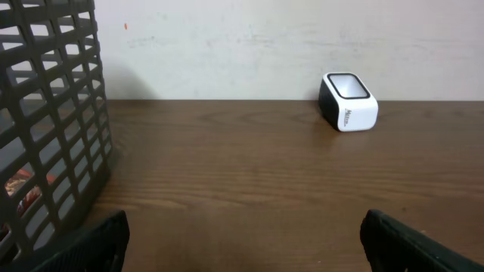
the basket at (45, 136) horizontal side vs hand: left
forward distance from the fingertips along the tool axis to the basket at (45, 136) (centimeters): 11
